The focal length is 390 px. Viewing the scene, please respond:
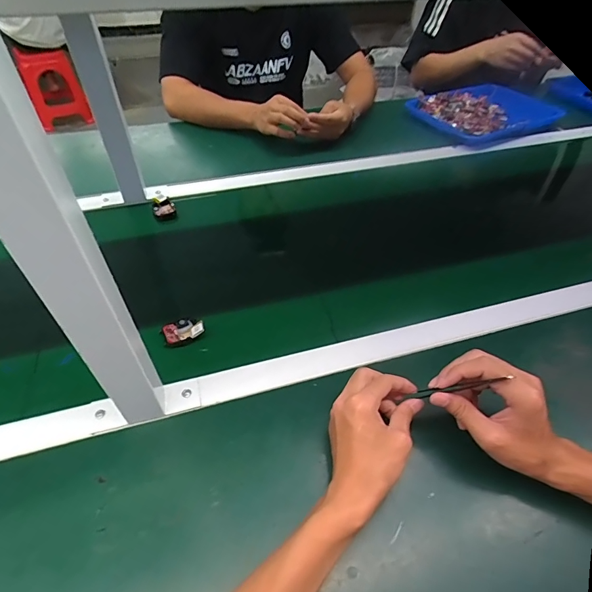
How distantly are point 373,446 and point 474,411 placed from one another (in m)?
0.110

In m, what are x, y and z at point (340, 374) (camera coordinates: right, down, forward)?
(0.055, 0.095, 0.472)

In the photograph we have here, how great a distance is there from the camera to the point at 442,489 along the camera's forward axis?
0.399 metres

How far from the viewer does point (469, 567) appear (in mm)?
358

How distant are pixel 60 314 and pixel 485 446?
38.8 cm

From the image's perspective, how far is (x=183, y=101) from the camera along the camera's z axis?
0.948 m

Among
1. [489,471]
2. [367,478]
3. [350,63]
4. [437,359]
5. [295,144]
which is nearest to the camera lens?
[367,478]

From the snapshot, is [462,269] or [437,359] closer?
[437,359]

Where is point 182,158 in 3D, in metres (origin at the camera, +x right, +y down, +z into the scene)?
(-0.260, -0.314, 0.886)

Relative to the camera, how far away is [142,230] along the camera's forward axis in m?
0.688

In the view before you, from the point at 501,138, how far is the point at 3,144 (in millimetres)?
974

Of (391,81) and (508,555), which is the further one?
(391,81)

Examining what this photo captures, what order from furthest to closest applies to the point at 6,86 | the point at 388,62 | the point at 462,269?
1. the point at 388,62
2. the point at 462,269
3. the point at 6,86

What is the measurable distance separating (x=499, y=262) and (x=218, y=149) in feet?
2.059

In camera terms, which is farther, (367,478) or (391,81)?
(391,81)

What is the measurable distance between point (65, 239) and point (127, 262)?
0.543 metres

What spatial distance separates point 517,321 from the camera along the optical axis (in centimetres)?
53.7

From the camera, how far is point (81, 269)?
0.883 feet

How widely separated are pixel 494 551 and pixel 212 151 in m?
0.855

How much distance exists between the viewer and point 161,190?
28.96 inches

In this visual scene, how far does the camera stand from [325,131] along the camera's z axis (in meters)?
0.838

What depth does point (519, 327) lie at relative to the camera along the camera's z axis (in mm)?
533

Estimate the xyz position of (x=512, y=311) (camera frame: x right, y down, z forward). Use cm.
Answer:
(30.4, 2.2, 54.5)
